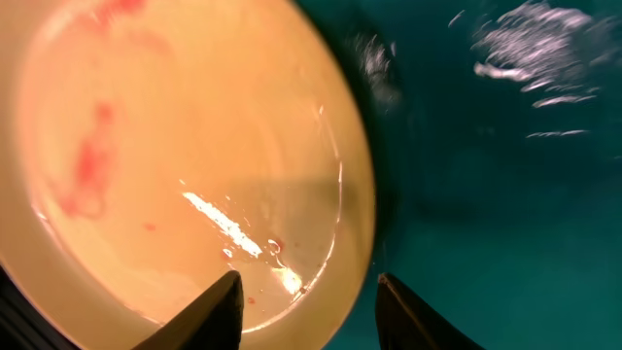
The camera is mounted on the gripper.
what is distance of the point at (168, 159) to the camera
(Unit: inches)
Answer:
Roughly 5.3 in
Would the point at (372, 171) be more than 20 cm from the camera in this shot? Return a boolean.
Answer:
False
